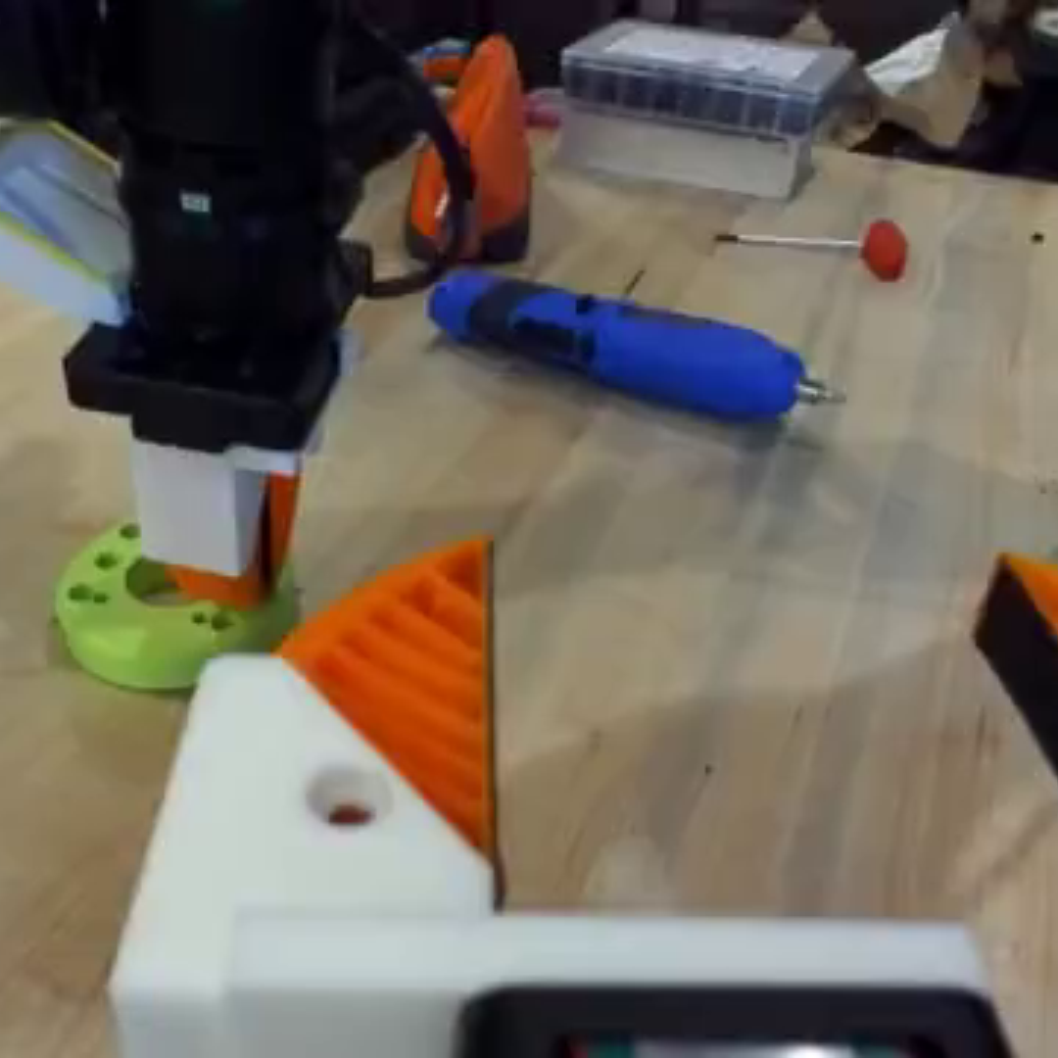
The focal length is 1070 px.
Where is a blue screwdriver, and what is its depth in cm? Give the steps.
Location: (686, 362)
Edge pixels: (429, 297), (843, 401)
Apparent span = √((843 - 429)² + (401 - 297)²) = 427 px
Actual span ≈ 23.0 cm
Depth = focal length × actual span / apparent span = 1070 × 23.0 / 427 = 57.6 cm
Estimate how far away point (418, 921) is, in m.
0.103
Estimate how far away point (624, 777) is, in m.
0.364
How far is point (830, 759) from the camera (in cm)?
37.4
